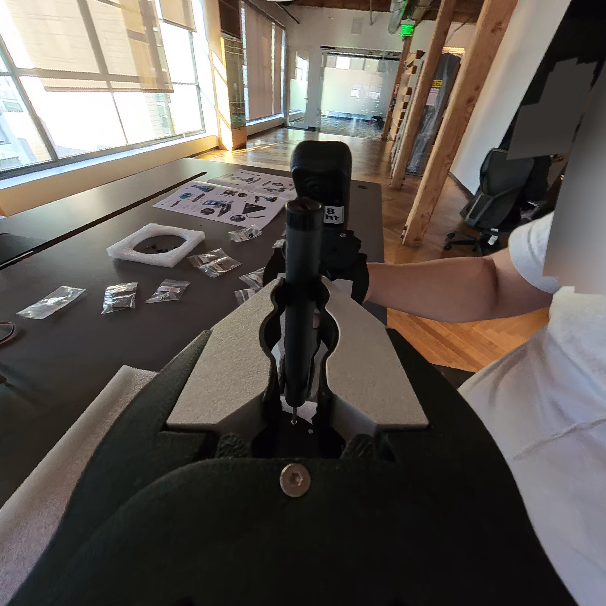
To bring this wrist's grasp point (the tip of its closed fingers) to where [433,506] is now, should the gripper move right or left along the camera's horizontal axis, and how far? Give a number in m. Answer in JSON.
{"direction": "right", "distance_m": 0.024}

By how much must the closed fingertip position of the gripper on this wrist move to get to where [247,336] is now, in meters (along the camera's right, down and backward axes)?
(-0.019, 0.027, 0.061)

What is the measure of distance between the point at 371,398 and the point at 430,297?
1.012ft

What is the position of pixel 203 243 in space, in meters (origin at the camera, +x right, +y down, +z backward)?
(-0.193, -0.116, -0.493)

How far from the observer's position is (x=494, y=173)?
2.342 meters

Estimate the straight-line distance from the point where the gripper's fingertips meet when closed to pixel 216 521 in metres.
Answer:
0.121

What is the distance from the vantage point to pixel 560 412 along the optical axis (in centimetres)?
21.5

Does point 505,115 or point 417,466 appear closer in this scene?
point 417,466

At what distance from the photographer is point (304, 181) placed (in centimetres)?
19.3

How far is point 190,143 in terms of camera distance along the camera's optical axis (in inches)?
196.63

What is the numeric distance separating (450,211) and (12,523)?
4.693m

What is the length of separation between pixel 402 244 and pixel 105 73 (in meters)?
4.603

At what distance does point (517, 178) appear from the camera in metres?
2.184

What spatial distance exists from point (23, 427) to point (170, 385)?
0.266 metres

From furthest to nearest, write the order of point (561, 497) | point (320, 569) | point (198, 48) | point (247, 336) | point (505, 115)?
1. point (198, 48)
2. point (505, 115)
3. point (561, 497)
4. point (247, 336)
5. point (320, 569)

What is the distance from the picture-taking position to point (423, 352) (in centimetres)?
169.3

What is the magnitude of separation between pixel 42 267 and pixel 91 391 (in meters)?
0.286

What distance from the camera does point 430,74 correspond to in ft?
11.891

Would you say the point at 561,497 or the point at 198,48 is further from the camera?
the point at 198,48

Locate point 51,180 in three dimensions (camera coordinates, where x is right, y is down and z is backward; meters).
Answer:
(-2.814, -1.373, -2.846)

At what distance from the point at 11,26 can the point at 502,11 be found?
4.436 m

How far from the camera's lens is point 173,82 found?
4.569 m

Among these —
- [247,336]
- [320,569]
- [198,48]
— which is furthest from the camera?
[198,48]

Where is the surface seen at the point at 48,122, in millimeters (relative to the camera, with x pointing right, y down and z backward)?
(-3011, -2131, -3004)

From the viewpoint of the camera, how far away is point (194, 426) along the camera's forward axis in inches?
2.51

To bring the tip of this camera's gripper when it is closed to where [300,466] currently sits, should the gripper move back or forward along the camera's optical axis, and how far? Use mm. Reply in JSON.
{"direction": "back", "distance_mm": 100}

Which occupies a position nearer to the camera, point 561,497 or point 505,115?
point 561,497
